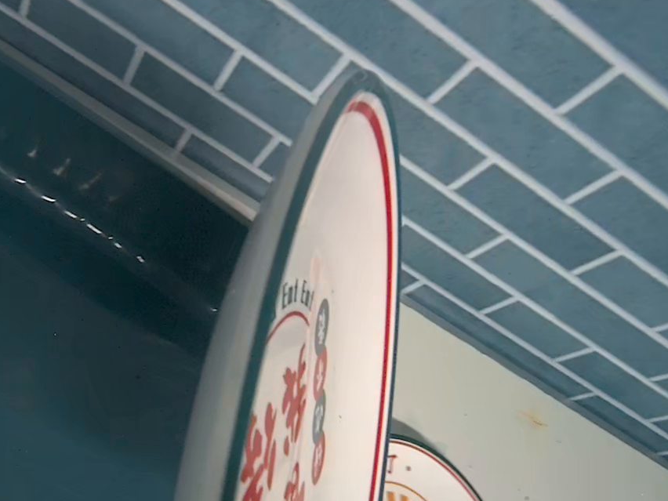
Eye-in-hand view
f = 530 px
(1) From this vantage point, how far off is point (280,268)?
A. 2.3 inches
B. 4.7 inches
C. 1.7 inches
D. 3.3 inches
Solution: D
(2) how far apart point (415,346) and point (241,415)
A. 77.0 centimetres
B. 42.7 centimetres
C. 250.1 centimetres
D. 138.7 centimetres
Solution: B
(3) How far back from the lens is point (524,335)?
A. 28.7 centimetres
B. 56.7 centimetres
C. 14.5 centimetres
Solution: B
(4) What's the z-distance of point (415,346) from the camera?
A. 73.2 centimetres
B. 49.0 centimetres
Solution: B
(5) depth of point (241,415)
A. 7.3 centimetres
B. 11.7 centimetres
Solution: A
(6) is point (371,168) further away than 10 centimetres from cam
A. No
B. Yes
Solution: B
